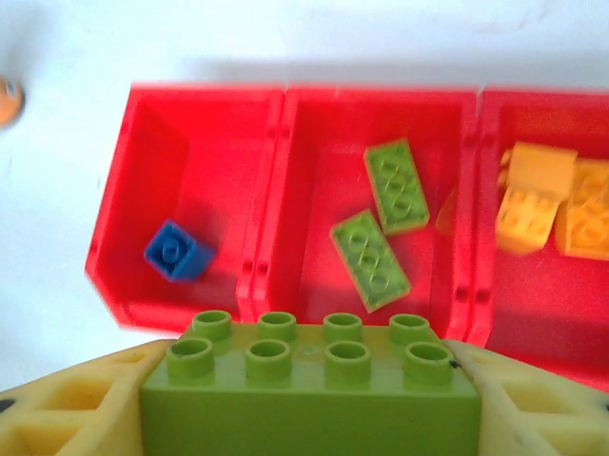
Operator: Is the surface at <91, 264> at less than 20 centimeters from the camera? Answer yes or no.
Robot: no
